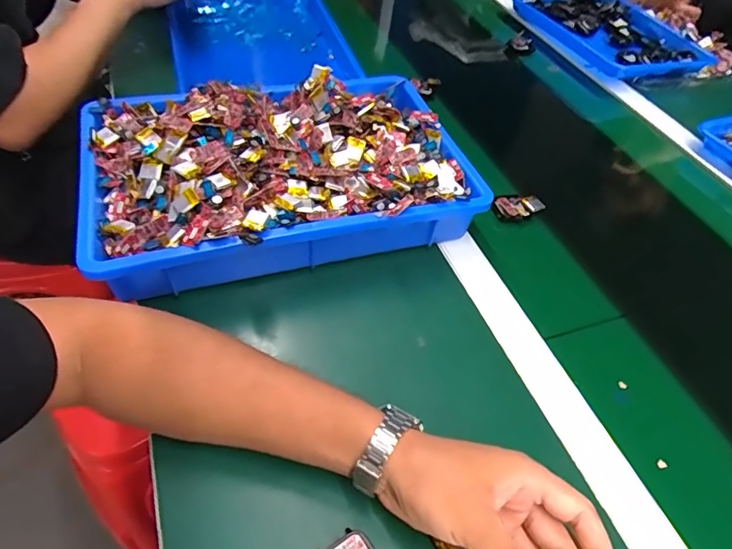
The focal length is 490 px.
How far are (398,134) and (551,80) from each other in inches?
17.37

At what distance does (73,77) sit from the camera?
0.575 m

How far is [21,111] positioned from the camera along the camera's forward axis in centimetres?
56.2

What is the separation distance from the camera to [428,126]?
1.751ft

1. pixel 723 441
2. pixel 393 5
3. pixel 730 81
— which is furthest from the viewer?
pixel 393 5

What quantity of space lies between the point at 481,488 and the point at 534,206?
358 millimetres

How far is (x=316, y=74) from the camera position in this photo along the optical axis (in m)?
0.564

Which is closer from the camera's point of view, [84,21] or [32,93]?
[32,93]

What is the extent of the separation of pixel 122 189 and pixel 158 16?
1.295 ft

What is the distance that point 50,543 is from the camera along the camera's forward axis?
37.26 inches

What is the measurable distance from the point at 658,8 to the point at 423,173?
0.767 m

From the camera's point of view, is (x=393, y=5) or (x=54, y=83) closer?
(x=54, y=83)

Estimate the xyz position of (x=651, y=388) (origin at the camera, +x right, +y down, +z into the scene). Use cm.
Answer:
(24.7, 9.9, 42.4)

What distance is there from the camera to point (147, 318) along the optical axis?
1.122ft

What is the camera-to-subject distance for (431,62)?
147.9 centimetres

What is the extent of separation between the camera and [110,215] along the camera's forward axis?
43.1 cm

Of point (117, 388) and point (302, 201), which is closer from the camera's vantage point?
point (117, 388)

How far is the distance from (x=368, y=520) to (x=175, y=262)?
243 mm

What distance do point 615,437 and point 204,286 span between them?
38.7 cm

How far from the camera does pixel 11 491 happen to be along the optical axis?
3.081 feet

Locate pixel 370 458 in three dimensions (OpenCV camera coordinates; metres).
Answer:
(0.003, 0.113, 0.301)

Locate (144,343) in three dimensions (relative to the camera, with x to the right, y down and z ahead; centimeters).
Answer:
(-14.6, 4.5, 32.3)

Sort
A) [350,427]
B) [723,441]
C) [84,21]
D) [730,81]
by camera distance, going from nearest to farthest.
[350,427] → [723,441] → [84,21] → [730,81]
